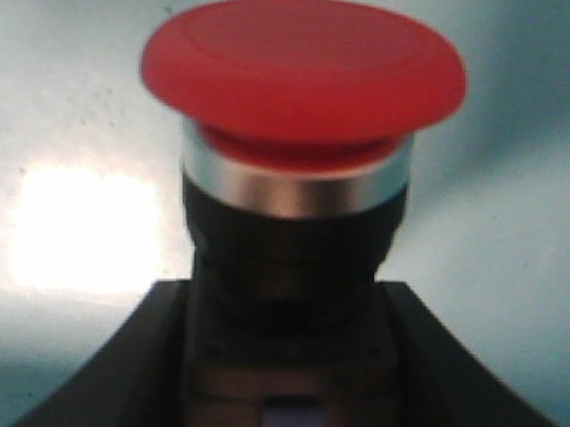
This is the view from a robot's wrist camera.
Can you see a red-capped button? Return a boolean.
=> true
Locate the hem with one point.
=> The camera can't see the hem from here.
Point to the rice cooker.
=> I can't answer that: there isn't a rice cooker in the photo.
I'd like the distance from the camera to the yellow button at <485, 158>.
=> There isn't a yellow button in this view.
Depth reading at the spot at <89, 52>?
=> 5.6 inches
Compute the depth of the spot at <404, 59> in camera coordinates.
=> 3.3 inches
